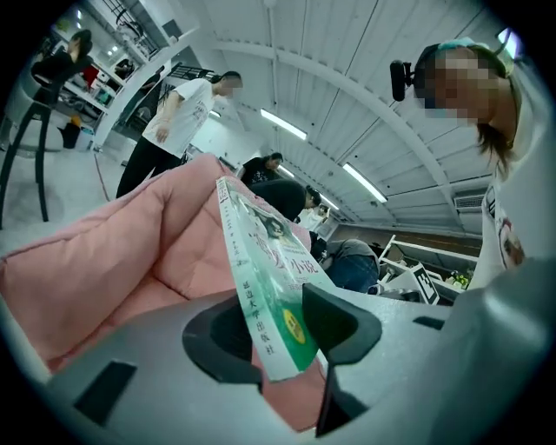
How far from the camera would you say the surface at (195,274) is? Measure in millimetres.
386 millimetres
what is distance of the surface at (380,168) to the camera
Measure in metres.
2.192 metres
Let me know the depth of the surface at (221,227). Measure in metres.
0.501 metres
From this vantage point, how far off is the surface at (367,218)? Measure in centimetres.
457.2 centimetres
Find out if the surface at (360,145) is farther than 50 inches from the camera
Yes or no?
yes
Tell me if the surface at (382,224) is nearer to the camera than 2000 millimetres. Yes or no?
no
